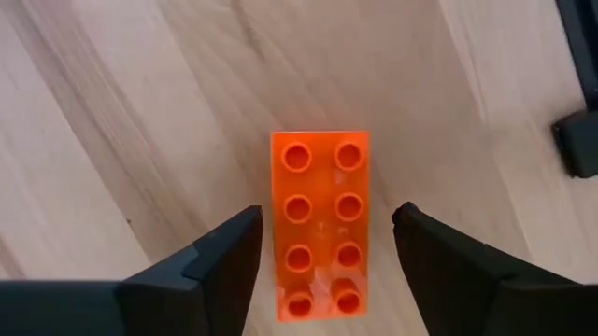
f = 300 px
the surface at 576,165 depth - 13 centimetres
measured depth of the surface at 340,293 - 10 centimetres
the surface at 414,309 depth from viewpoint - 13 centimetres
the surface at 21,68 z distance from camera - 11 centimetres
straight-line distance the surface at 278,38 to the surface at 340,293 - 10 centimetres
the surface at 80,81 distance to camera - 11 centimetres
viewer distance to the surface at 307,81 - 12 centimetres
camera-to-surface at 278,38 distance - 12 centimetres
